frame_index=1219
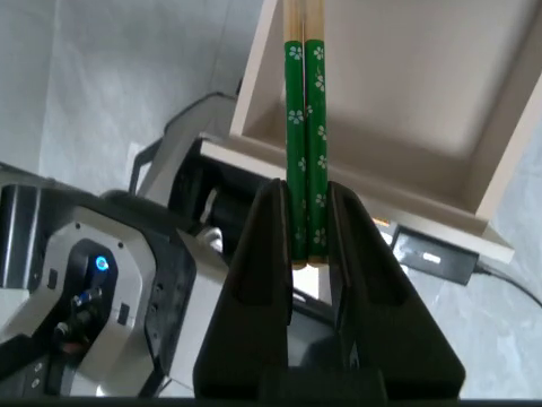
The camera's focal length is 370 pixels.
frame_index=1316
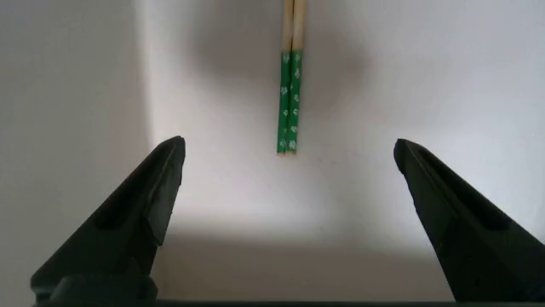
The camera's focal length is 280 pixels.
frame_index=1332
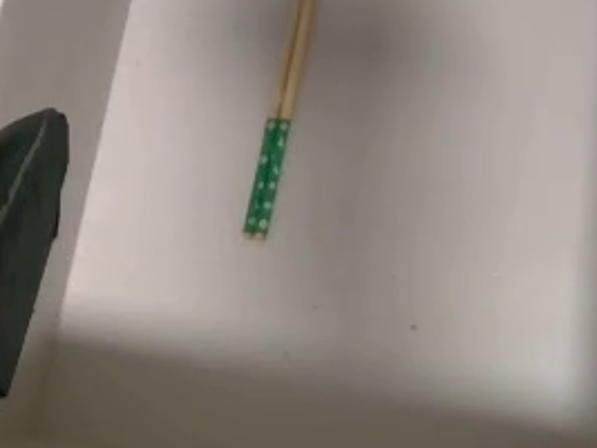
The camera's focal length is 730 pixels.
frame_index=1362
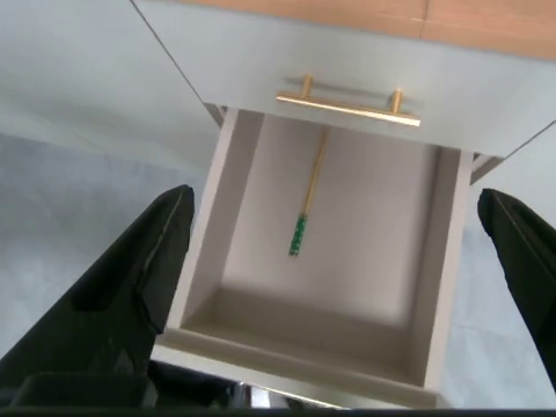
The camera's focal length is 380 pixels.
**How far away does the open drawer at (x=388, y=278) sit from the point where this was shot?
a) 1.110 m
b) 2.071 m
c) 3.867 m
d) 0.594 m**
d)

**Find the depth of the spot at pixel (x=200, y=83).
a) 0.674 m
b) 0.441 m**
b)

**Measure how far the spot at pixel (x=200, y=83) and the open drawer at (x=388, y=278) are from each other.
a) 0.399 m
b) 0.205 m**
a)

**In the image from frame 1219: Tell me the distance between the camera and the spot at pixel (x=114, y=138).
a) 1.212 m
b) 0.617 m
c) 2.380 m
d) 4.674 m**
a)

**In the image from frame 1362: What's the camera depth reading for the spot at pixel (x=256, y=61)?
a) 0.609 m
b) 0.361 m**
b)

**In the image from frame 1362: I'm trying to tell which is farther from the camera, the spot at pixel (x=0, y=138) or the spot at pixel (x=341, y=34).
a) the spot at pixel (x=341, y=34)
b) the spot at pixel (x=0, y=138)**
b)

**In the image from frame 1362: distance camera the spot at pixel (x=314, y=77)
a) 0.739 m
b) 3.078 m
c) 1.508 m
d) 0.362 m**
d)

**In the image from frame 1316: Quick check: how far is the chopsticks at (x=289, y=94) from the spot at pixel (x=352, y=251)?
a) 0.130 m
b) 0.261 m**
a)

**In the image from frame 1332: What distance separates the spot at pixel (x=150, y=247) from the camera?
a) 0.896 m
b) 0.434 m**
b)

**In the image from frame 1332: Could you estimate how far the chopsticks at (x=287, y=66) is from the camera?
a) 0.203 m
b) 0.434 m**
b)

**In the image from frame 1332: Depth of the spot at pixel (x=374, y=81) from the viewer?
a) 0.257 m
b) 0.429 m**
b)

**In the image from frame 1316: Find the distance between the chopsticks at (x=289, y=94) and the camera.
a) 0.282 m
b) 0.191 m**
b)

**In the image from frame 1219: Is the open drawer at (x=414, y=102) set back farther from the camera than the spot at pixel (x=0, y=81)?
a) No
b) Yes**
a)

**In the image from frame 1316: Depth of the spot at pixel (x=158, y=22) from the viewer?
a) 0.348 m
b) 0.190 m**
b)

